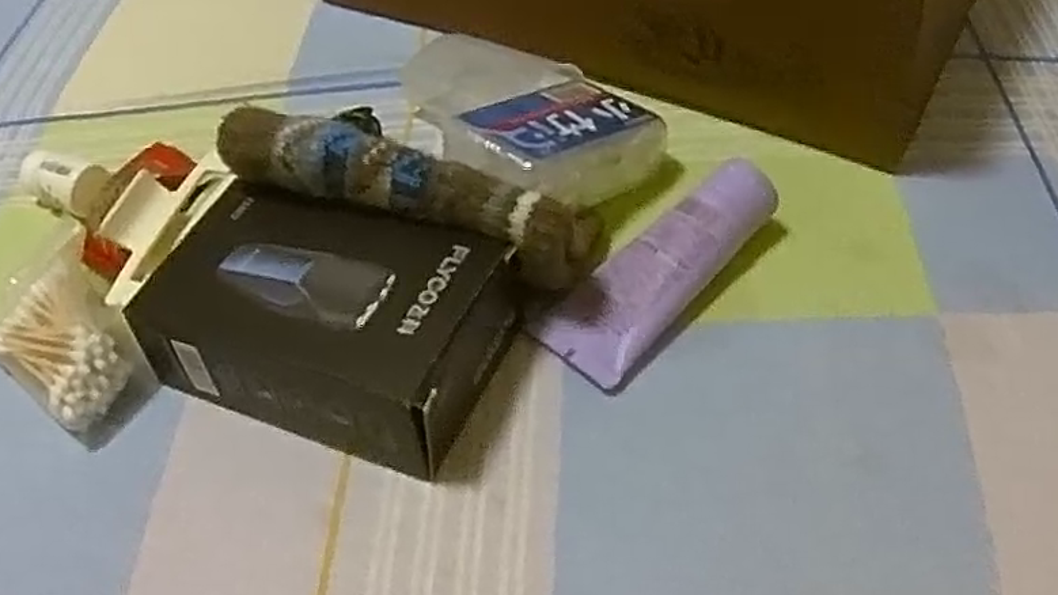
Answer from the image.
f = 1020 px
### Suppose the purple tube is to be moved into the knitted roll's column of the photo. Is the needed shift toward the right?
No.

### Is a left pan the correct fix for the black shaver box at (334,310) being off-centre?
Yes.

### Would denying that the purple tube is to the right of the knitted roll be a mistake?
Yes.

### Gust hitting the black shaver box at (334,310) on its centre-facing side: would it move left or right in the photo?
Left.

